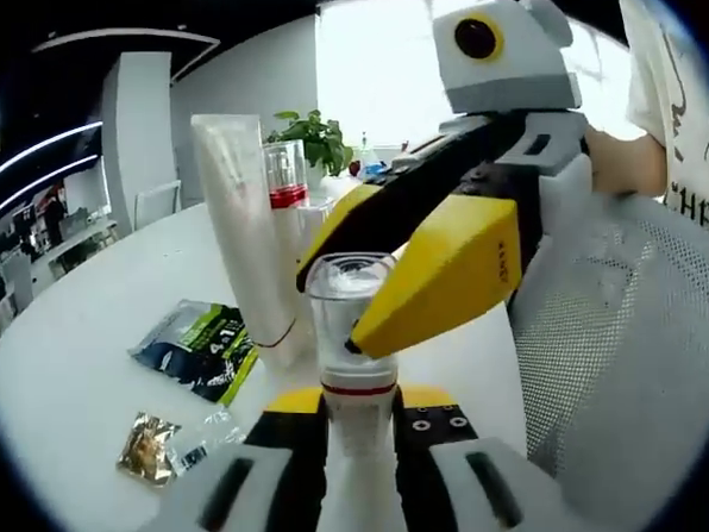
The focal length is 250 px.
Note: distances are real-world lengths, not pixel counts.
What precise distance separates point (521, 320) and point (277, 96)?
9.316 ft

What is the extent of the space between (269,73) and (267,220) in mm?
2917

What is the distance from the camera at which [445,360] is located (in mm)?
186

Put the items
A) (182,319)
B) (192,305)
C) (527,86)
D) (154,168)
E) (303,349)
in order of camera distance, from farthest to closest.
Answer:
(154,168)
(192,305)
(182,319)
(303,349)
(527,86)

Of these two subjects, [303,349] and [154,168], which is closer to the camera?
[303,349]

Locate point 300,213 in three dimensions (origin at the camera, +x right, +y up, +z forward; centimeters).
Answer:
(-3.6, 3.5, 16.2)

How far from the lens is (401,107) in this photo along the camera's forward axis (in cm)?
196.3

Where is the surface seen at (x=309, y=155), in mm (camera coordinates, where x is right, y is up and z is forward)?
(-160, 393, 825)

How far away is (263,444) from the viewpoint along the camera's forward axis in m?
0.061

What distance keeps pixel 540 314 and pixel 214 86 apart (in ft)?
11.804

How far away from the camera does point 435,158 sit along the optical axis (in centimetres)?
10.0

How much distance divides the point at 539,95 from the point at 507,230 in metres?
0.086

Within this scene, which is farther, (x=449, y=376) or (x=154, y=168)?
(x=154, y=168)

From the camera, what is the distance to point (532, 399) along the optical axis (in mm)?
138

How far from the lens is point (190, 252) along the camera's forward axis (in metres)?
0.440

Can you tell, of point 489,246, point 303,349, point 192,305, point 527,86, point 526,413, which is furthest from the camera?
point 192,305

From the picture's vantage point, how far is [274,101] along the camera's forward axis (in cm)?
216.4

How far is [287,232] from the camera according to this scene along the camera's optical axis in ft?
0.574

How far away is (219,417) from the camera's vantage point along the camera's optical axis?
0.140 meters

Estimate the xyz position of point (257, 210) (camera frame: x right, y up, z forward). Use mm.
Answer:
(-59, 34, 143)

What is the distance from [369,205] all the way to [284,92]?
2.786 metres

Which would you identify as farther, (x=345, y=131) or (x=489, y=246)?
(x=345, y=131)

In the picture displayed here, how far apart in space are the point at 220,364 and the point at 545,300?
1.006ft
